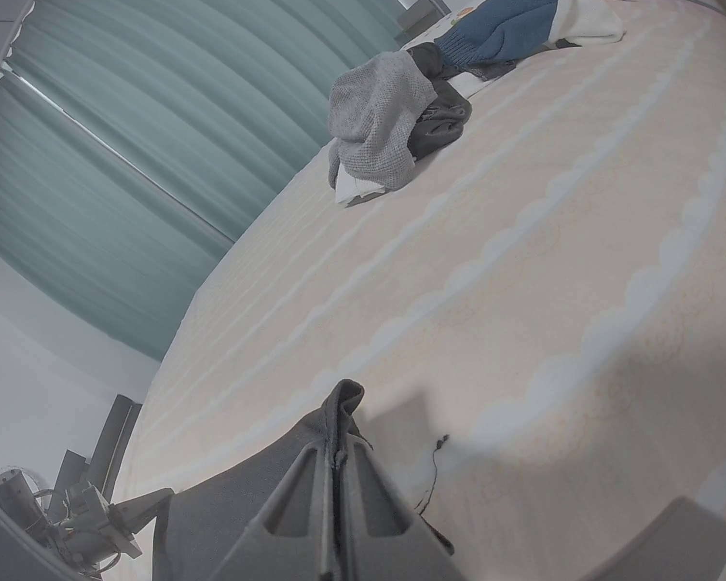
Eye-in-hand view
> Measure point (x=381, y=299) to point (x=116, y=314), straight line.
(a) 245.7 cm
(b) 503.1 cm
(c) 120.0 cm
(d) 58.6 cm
a
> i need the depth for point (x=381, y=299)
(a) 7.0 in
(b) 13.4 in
a
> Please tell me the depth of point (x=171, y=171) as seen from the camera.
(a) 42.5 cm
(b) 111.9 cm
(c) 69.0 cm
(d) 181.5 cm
b
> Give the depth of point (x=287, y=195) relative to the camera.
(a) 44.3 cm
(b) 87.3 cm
b
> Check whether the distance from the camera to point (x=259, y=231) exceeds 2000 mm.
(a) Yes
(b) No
b
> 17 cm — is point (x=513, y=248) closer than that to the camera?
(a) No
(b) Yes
b
